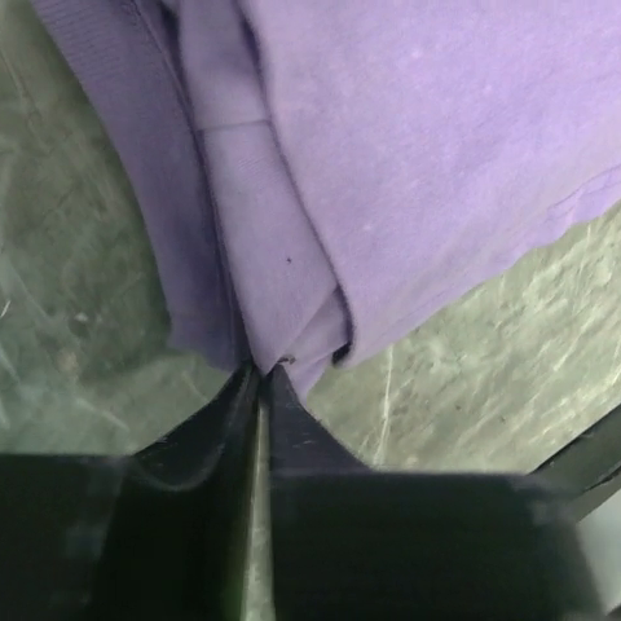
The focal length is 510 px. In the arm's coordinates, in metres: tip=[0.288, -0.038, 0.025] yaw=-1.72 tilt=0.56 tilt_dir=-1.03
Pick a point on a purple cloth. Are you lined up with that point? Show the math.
Purple cloth: pixel (384, 149)
Spot straight below the gripper: (240, 341)
Offset right in the image ~ 0.033 m
Offset up in the image ~ 0.062 m
Image right, in the arm's axes = (cos(yaw), sin(yaw)) = (cos(-1.72), sin(-1.72)) = (-0.149, -0.989)
Image up, in the arm's axes = (-sin(yaw), cos(yaw)) = (0.989, -0.149)
Move = offset right * image right + offset up * image up = 0.033 * (-0.149, -0.989) + 0.062 * (0.989, -0.149) = (0.056, -0.042) m
Target = tip + move = (0.288, -0.038) + (0.056, -0.042) = (0.344, -0.080) m
Distance to move = sqrt(0.056**2 + (-0.042)**2) = 0.070 m
Lined up (within 0.02 m)? 0.070 >= 0.02, so no
